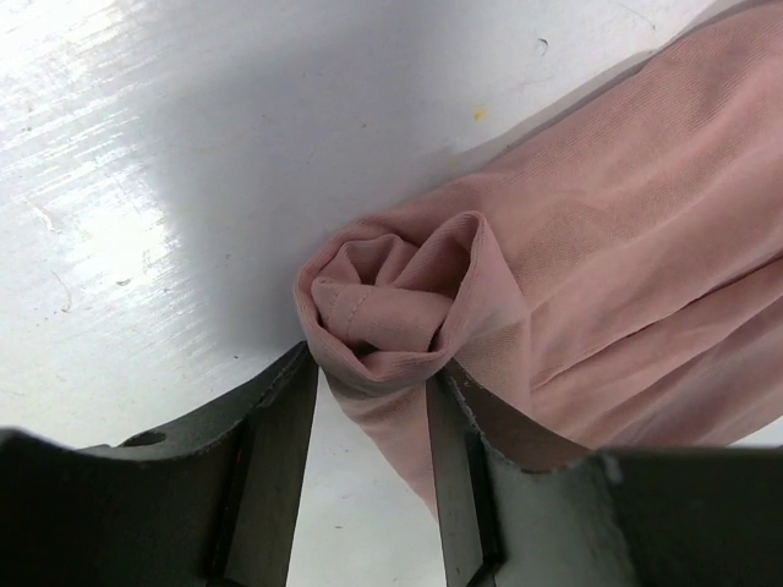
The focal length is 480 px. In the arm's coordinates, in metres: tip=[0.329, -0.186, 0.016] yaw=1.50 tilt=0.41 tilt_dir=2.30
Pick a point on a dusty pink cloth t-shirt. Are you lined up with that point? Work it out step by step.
Dusty pink cloth t-shirt: at (613, 245)
Going straight down, the gripper lands at: (370, 353)
Error right in the picture ~ 0.075 m
Error up in the picture ~ 0.030 m
Picture right, in the arm's axes = (cos(yaw), sin(yaw)) = (cos(1.50), sin(1.50)) = (0.071, 0.997)
Picture up, in the arm's axes = (-sin(yaw), cos(yaw)) = (-0.997, 0.071)
Move = error right * picture right + error up * picture up = 0.075 * (0.071, 0.997) + 0.030 * (-0.997, 0.071) = (-0.025, 0.077) m
Goal = tip + move = (0.329, -0.186) + (-0.025, 0.077) = (0.304, -0.109) m
Length of the move = sqrt((-0.025)**2 + 0.077**2) = 0.081 m
Lined up (within 0.02 m)? 0.081 >= 0.02, so no
